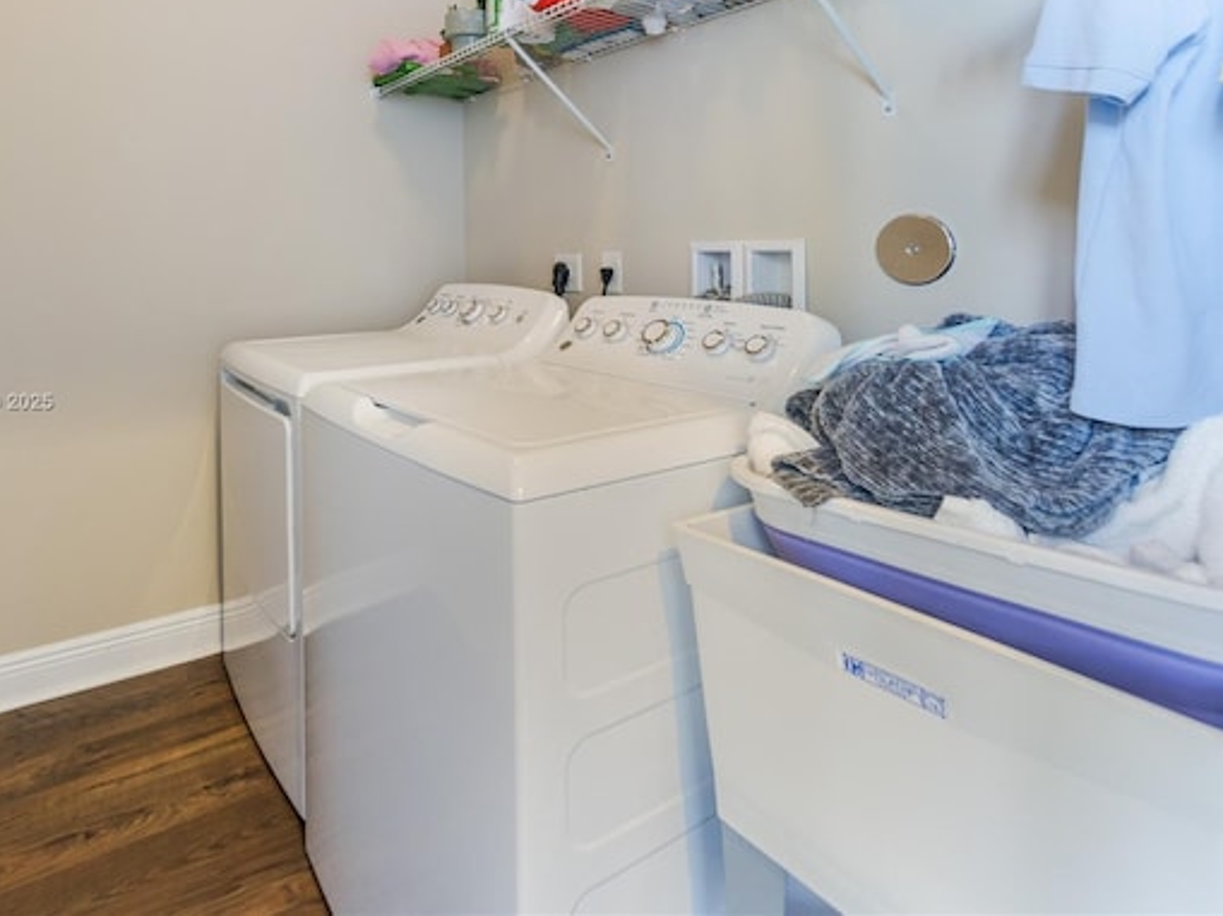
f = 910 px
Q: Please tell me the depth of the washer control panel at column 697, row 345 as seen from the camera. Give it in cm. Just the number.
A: 171.8
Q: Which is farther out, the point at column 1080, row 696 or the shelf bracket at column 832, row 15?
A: shelf bracket at column 832, row 15
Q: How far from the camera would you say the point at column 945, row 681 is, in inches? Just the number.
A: 37.2
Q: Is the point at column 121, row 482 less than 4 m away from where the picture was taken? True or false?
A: true
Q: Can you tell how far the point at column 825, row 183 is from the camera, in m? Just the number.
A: 1.731
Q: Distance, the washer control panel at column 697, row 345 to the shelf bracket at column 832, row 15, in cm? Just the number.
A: 61.5
